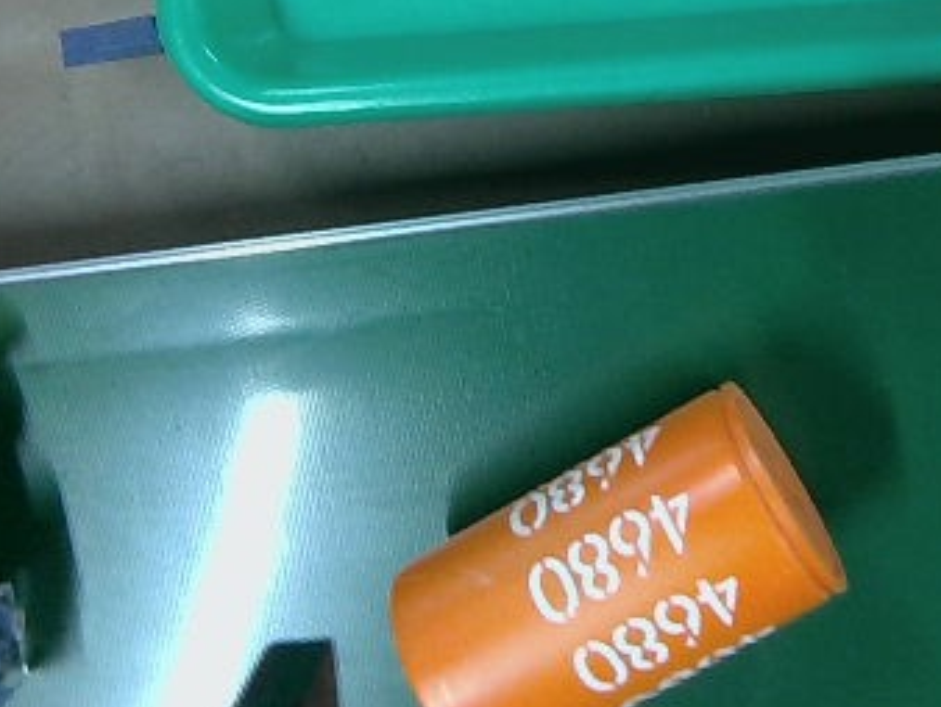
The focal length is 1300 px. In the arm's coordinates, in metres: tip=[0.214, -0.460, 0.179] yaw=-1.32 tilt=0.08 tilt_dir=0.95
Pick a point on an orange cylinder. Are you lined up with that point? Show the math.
Orange cylinder: pixel (675, 544)
Where the gripper would land: (718, 485)
Offset right in the picture ≈ -0.008 m
Offset up in the picture ≈ -0.011 m
Picture right, in the arm's axes = (cos(yaw), sin(yaw)) = (cos(-1.32), sin(-1.32)) = (0.248, -0.969)
Picture up, in the arm's axes = (-sin(yaw), cos(yaw)) = (0.969, 0.248)
Move = offset right × picture right + offset up × picture up = -0.008 × (0.248, -0.969) + (-0.011) × (0.969, 0.248) = (-0.013, 0.005) m
Target = tip + move = (0.214, -0.460) + (-0.013, 0.005) = (0.201, -0.455) m
Distance to move = √((-0.013)² + 0.005²) = 0.014 m
Lined up (within 0.02 m)? 0.014 < 0.02, so yes
